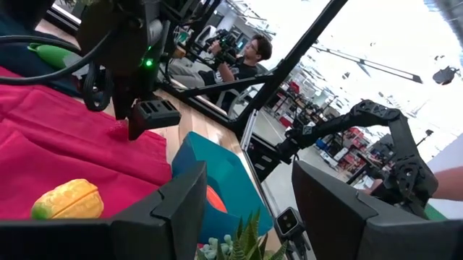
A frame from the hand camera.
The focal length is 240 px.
- How far is the red cloth located at [61, 146] displaced sideways from the gripper fingers? Tell me briefly.
- Estimate: 0.224 m to the left.
- How much approach distance remains between the fingertips and the red cloth located at [61, 146]? Tell me briefly.
- Looks like 0.168 m.
